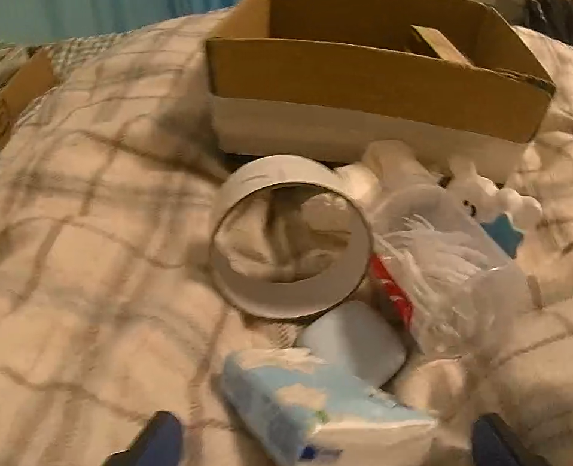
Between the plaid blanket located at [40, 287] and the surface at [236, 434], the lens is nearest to the surface at [236, 434].
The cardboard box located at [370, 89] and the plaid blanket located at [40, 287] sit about 19.8 centimeters from each other.
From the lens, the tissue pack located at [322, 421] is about 8.9 centimeters away.
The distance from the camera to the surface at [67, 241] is 17.0 centimeters.
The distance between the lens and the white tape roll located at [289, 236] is 22.9 centimeters.
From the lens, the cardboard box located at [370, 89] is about 19.5 centimeters away.
